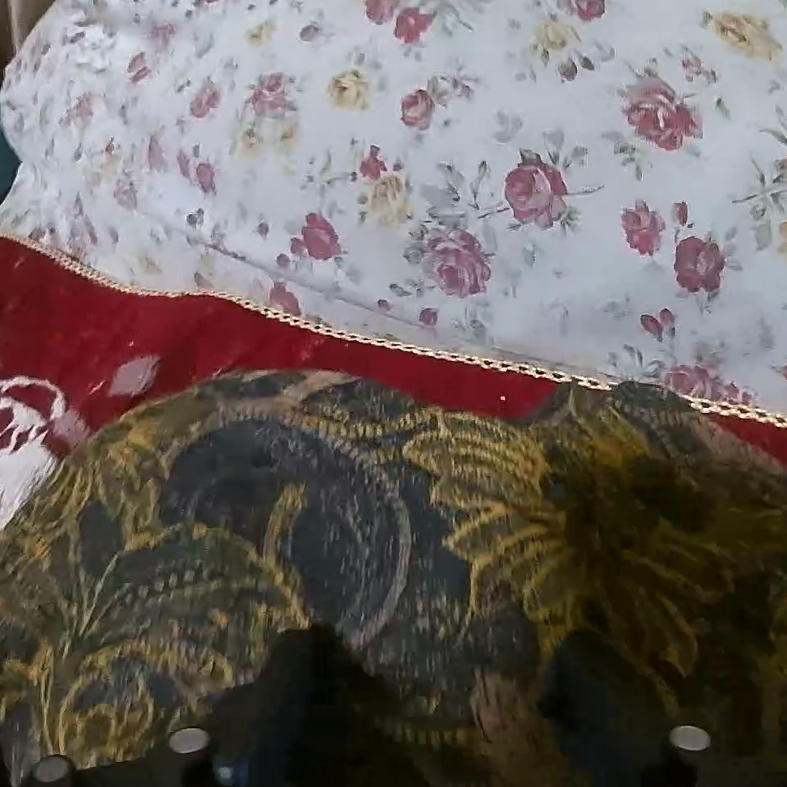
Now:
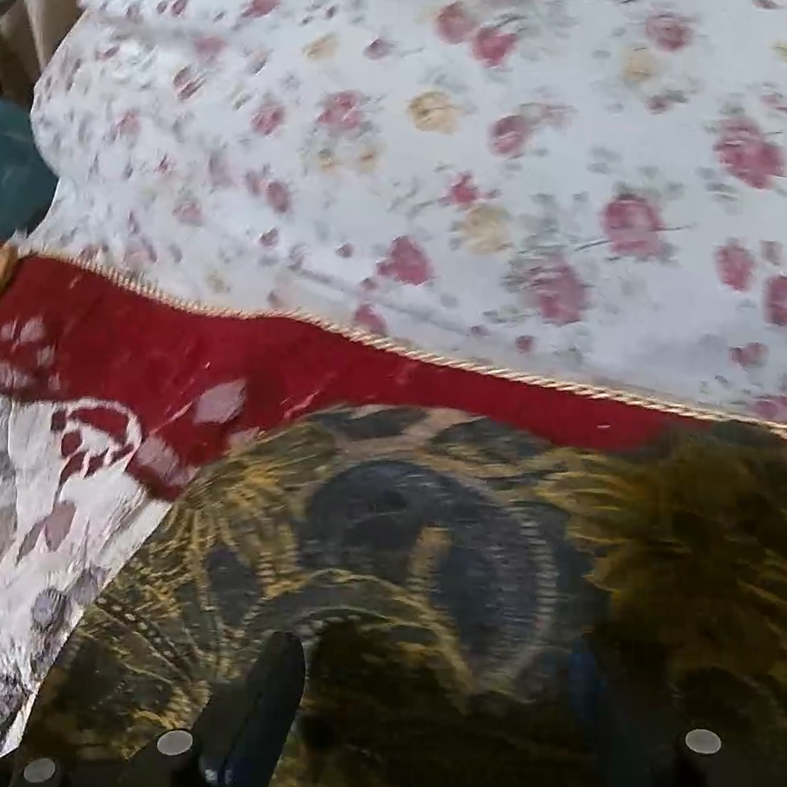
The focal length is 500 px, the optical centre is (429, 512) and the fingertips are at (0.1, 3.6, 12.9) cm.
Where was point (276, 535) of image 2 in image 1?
[142, 490]
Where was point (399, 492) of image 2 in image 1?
[266, 451]
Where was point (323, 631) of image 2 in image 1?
[175, 586]
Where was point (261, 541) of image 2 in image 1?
[129, 495]
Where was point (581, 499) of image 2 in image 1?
[448, 459]
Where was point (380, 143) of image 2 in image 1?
[299, 122]
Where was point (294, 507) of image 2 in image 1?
[163, 463]
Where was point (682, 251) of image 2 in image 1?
[587, 215]
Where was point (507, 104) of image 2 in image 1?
[419, 79]
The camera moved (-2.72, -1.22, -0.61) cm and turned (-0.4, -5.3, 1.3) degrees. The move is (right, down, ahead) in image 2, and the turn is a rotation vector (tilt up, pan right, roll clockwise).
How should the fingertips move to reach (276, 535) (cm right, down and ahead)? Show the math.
Same point in image 1: (142, 490)
Lens distortion: too large to triangulate
Depth by eye ≈ 14.7 cm
Right of the camera = (x − centre x) × depth / focal length = (276 − 429) × 14.7 / 500 = -4.5 cm
Down from the camera = (y − centre y) × depth / focal length = (535 − 512) × 14.7 / 500 = 0.7 cm
From the fingertips = (right, down, depth) − fingertips = (-4.5, 0.7, 14.7) − (0.1, 3.6, 12.9) = (-4.6, -2.9, 1.8) cm
If I closed now, would that point be between the fingertips? no
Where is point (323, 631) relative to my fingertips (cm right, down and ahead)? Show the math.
Same point in image 1: (175, 586)
Lens distortion: too large to triangulate
Depth by eye ≈ 13.1 cm
Right of the camera = (x − centre x) × depth / focal length = (323 − 429) × 13.1 / 500 = -2.8 cm
Down from the camera = (y − centre y) × depth / focal length = (631 − 512) × 13.1 / 500 = 3.1 cm
From the fingertips = (right, down, depth) − fingertips = (-2.8, 3.1, 13.1) − (0.1, 3.6, 12.9) = (-2.9, -0.5, 0.2) cm
If I closed now, would that point be between the fingertips? maybe
